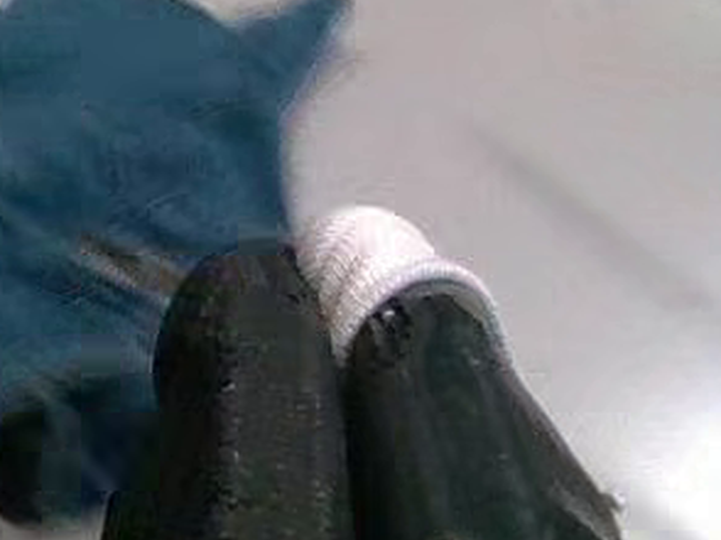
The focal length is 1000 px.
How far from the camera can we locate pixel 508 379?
0.244 feet

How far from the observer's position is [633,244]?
33.9 cm

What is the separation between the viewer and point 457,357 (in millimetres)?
70

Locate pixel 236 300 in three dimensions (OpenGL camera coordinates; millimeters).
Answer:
(-10, -2, -77)

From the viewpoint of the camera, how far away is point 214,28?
0.380m

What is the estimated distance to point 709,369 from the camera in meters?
0.290

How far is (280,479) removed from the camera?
6.2 centimetres

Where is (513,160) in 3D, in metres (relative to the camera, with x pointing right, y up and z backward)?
(0.055, 0.040, -0.370)

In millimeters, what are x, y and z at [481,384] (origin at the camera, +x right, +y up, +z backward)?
(8, -8, -69)

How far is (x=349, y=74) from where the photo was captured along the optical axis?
40.6 cm

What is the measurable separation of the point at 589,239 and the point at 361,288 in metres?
0.266

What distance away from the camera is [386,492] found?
0.215 feet

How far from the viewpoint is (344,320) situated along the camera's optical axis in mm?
77
